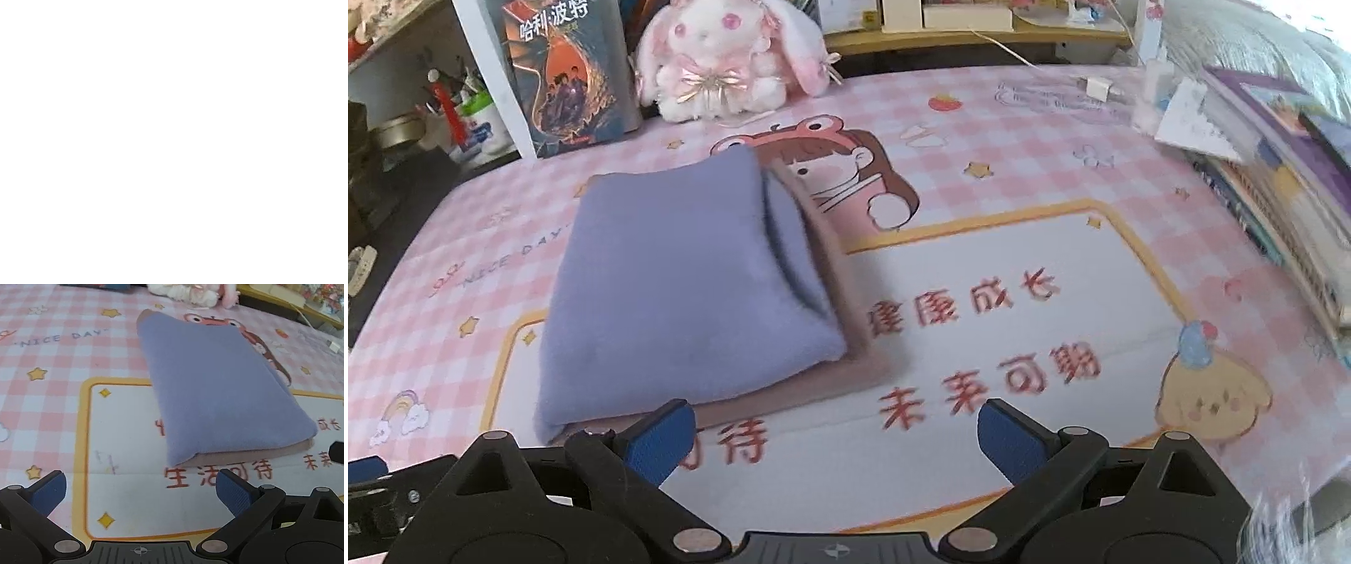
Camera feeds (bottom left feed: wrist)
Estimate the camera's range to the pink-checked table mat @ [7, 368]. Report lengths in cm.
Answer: Its depth is about 28.3 cm.
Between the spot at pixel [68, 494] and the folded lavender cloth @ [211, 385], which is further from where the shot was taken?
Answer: That's the folded lavender cloth @ [211, 385].
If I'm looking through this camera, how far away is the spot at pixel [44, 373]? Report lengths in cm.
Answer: Close to 29.4 cm.
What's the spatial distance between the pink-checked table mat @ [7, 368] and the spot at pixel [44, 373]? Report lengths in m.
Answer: It comes to 0.060 m.
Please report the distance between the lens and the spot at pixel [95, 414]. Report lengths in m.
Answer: It's 0.275 m away.
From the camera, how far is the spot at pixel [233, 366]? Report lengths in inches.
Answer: I'd say 11.9 in.
